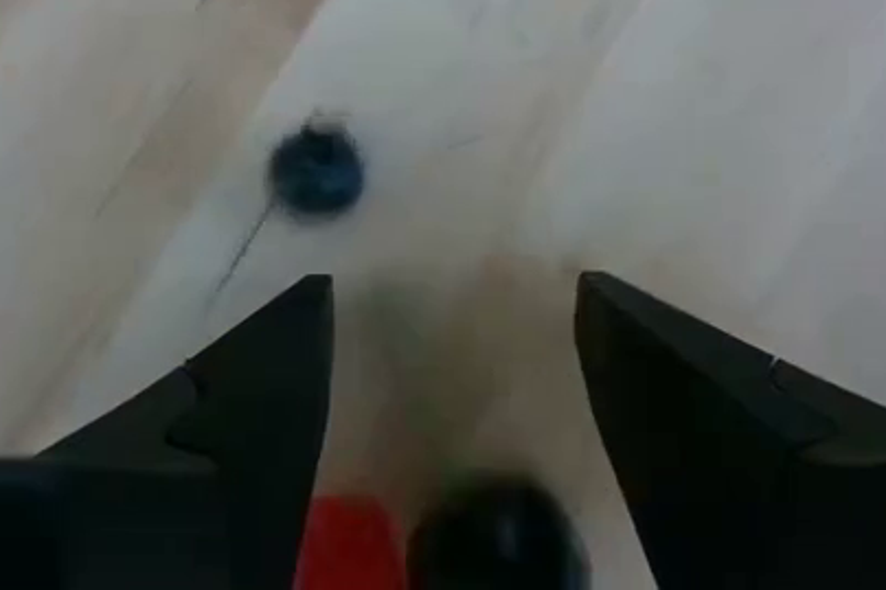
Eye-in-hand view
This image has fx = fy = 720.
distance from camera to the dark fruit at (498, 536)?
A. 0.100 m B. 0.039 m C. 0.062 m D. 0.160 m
A. 0.100 m
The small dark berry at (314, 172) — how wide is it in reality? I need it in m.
0.015 m
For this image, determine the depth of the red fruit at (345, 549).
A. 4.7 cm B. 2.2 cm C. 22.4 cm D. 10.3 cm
D. 10.3 cm
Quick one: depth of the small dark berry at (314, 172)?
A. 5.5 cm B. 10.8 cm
B. 10.8 cm
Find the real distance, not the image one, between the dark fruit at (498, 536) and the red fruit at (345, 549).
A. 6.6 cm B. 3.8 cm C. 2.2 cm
C. 2.2 cm
